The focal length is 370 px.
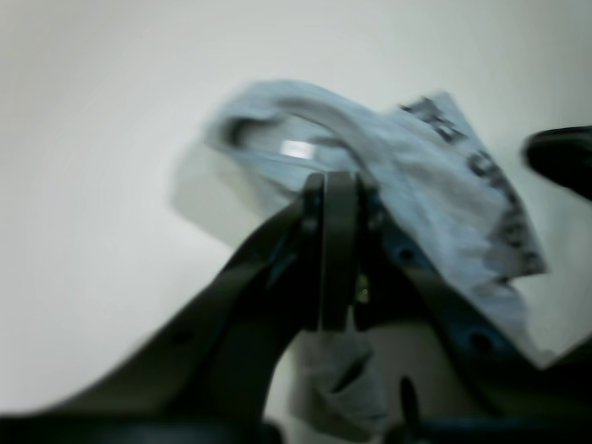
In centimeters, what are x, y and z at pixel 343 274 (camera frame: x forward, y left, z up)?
(9.6, -1.3, -1.4)

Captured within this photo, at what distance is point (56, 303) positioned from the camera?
0.628 ft

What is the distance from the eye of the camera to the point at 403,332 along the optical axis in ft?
0.259

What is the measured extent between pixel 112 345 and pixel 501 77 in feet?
1.418

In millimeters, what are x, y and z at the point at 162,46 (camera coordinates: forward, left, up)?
(242, 83, 111)

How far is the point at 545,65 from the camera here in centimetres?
42.5

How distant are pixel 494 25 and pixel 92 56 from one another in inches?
16.09

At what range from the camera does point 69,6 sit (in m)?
0.225

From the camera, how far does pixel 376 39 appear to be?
31.7 centimetres

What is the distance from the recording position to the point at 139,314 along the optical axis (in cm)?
20.3

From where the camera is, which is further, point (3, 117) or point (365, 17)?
point (365, 17)

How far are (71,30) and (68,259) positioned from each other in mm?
131

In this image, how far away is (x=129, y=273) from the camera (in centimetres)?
20.6

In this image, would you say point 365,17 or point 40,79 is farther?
point 365,17

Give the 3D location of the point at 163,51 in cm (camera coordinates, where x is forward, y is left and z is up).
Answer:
(24.1, 8.2, 10.8)

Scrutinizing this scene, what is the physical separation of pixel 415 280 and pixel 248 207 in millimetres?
175

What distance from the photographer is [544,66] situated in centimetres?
42.5

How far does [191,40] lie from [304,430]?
0.256 m

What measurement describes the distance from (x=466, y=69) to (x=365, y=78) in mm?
136

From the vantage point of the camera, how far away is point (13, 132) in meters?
0.201
